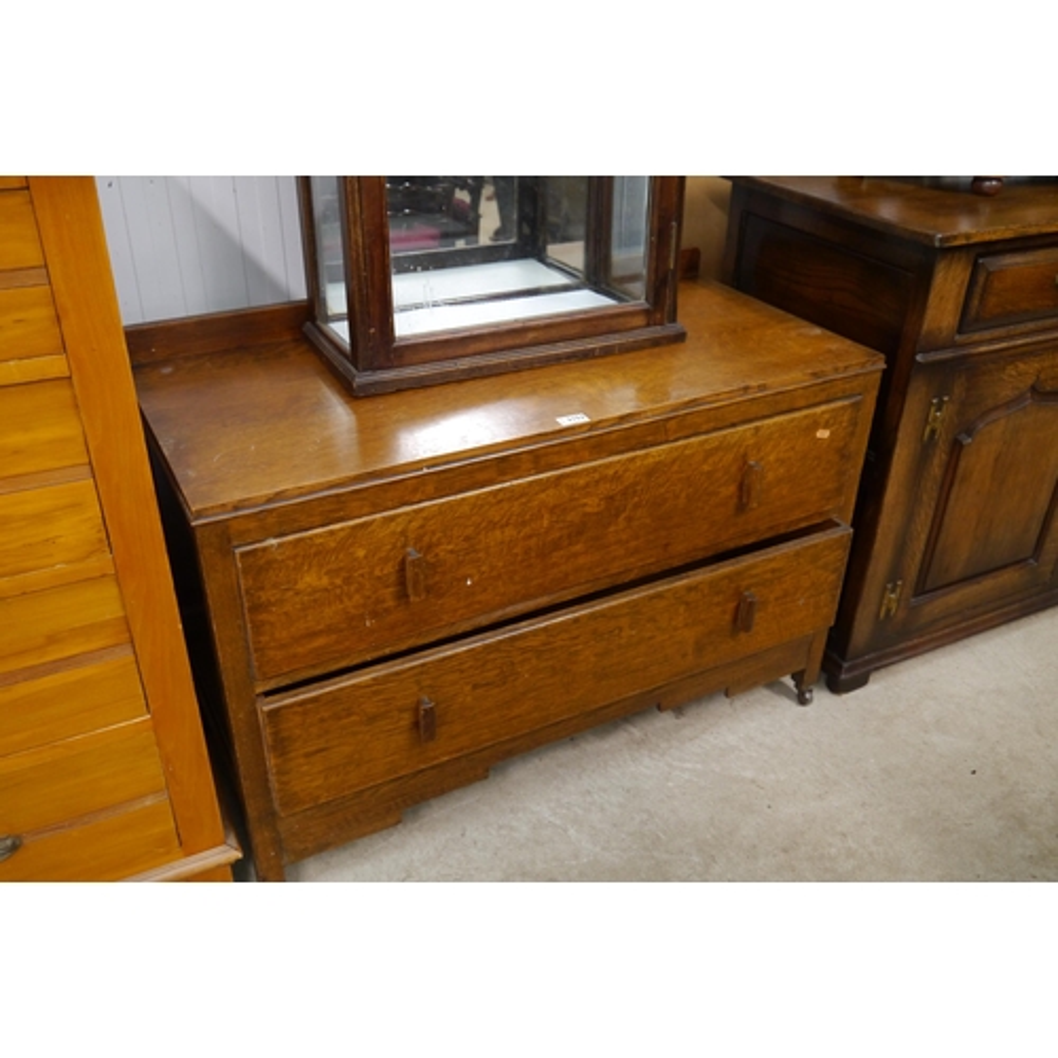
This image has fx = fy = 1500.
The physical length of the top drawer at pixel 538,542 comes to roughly 0.9 m.
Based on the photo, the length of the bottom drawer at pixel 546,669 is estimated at 0.9 m.
